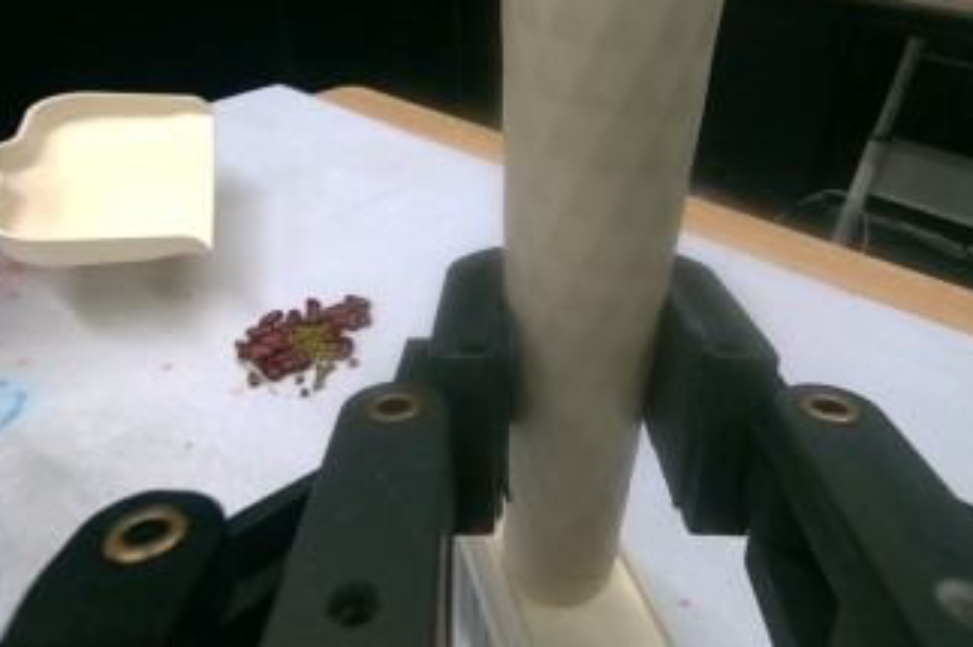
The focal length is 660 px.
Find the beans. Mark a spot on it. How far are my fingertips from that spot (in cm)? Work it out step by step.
Where the fingertips would meet: pixel (571, 323), depth ~ 11.2 cm
Beans: pixel (302, 338), depth ~ 35.6 cm
Forward = object depth - fingertip depth = 35.6 - 11.2 = 24.4 cm
Right of the fingertips ~ -12.7 cm
Down from the fingertips ~ 2.2 cm
Straight-line distance = sqrt(forward**2 + right**2 + down**2) = sqrt(24.4**2 + (-12.7)**2 + 2.2**2) = 27.6 cm
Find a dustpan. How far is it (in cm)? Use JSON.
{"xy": [109, 176], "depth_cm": 39.8}
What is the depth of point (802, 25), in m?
1.610
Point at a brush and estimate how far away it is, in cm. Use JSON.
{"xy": [606, 197], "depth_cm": 7.3}
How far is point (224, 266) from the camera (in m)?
0.409
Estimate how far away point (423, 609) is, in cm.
4.7
